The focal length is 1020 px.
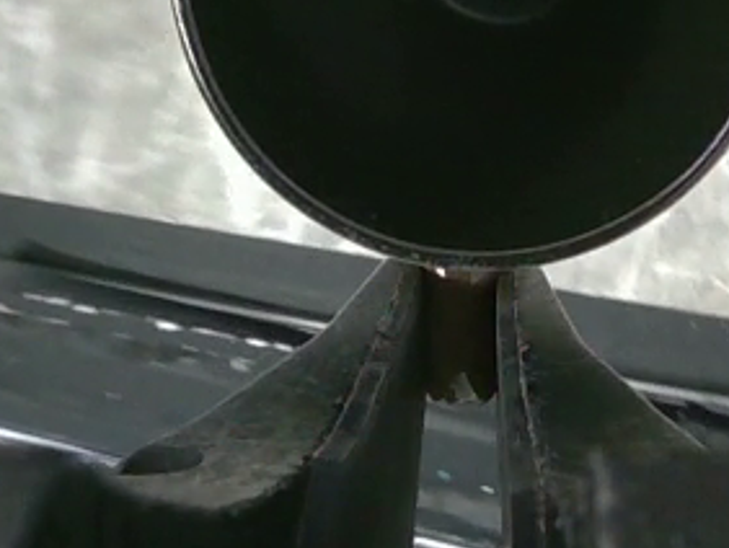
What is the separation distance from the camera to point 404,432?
0.122 meters

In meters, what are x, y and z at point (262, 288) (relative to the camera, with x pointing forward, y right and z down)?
(0.371, -0.035, 0.004)

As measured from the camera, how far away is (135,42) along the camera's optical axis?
1.170 feet

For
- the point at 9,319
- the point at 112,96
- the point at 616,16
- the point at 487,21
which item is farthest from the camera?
the point at 9,319

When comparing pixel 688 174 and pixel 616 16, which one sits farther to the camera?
pixel 616 16

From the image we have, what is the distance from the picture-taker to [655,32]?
13.3cm

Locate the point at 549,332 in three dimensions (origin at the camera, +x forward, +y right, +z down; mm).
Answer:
(108, 20, 6)

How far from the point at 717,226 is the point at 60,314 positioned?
0.839 ft

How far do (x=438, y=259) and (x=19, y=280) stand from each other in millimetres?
338

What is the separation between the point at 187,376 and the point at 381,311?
0.943ft

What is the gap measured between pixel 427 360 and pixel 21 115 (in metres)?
0.298

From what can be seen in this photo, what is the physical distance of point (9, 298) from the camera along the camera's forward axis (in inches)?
16.76

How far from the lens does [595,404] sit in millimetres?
88

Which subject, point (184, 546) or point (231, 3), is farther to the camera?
point (231, 3)

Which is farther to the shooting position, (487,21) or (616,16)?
(487,21)

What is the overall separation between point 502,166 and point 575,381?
4.5 centimetres

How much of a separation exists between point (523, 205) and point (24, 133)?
312mm

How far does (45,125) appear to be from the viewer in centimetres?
38.9

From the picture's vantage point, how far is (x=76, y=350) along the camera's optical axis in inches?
16.42

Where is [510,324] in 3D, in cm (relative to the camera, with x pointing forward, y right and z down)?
(11.2, 1.6, 0.5)

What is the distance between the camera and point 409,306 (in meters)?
0.124

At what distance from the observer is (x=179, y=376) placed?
39.8 cm

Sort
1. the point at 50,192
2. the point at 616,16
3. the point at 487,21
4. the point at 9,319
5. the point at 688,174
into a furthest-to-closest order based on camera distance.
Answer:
the point at 9,319
the point at 50,192
the point at 487,21
the point at 616,16
the point at 688,174
